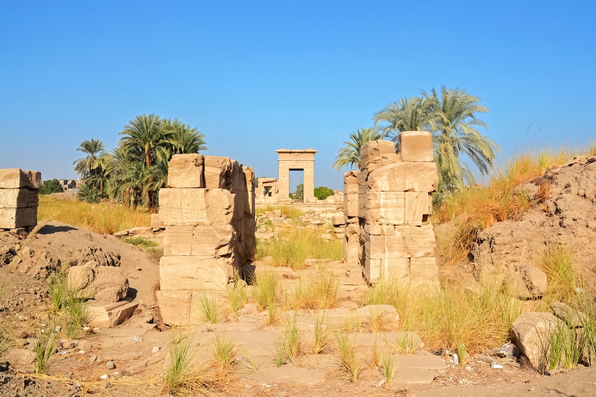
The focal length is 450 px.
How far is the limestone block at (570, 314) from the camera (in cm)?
458.6
